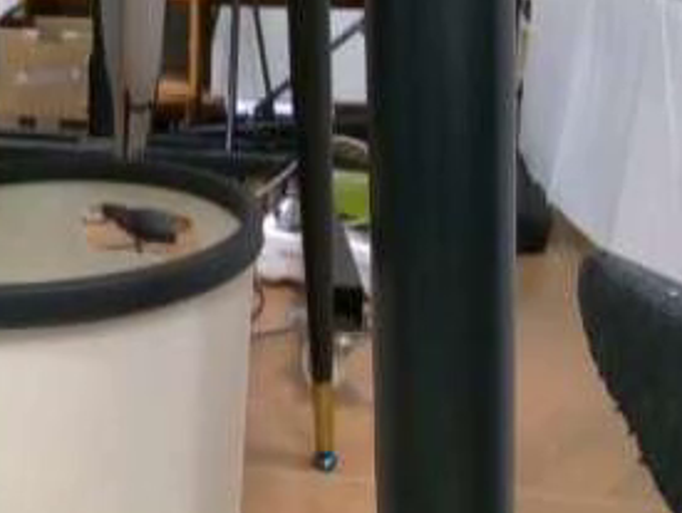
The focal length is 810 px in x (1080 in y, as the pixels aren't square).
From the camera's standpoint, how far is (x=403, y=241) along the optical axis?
0.908 ft

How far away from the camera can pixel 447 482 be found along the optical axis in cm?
28.7

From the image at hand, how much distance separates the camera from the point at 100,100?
1.782 metres

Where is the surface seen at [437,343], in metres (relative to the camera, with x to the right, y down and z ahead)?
(0.030, 0.021, 0.279)

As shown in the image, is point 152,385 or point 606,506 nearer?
point 152,385

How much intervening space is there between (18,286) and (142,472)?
0.255 ft

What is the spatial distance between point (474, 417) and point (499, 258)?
1.59 inches

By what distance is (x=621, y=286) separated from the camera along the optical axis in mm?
124

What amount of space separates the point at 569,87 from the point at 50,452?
1729 millimetres

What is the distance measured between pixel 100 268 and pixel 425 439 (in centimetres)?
25.0

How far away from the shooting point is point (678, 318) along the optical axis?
0.113 metres

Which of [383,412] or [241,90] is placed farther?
[241,90]

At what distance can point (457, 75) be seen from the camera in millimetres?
263

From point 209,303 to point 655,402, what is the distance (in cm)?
22.0

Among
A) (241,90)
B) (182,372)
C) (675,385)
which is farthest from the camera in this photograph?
(241,90)

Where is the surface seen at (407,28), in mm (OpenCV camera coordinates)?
(19, -54, 262)

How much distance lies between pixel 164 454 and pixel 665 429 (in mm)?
231

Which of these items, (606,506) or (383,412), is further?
(606,506)

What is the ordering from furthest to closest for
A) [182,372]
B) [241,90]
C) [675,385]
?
[241,90] → [182,372] → [675,385]

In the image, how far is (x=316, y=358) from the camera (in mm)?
1026

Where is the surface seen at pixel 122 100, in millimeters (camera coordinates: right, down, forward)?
(-321, -175, 1148)

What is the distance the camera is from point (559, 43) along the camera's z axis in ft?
6.361

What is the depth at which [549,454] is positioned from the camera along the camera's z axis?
117.0 cm
